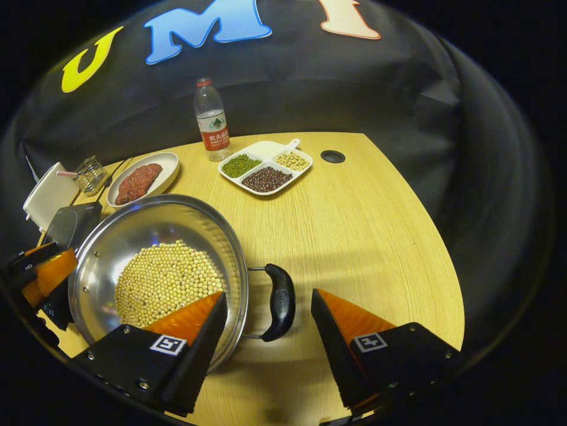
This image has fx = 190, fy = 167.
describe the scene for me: A gripper with two black and orange fingers is held over a light wood table, seen through a fisheye lens. There's a metal pan with pale yellow beans, a divided dish of beans, a plate of reddish-brown food and a plastic bottle on the table. Behind it is a dark cloth backdrop with big colored letters.
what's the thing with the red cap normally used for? It's a bottle, normally used to hold drinking water.
What's the depth to the surface at x=251, y=104 (cm)? Roughly is fine. Say it as you would aloud. forty-one centimetres
Tell me the distance from the viewpoint to the steel pot at x=147, y=228. In cm, please. Roughly is fine. Say it as you would aloud. twenty-three centimetres
does the surface at x=350, y=86 sit further than 10 centimetres away from the lens yes
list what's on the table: metal pan of beans, divided dish, plate of food, bottle, wire basket, white container
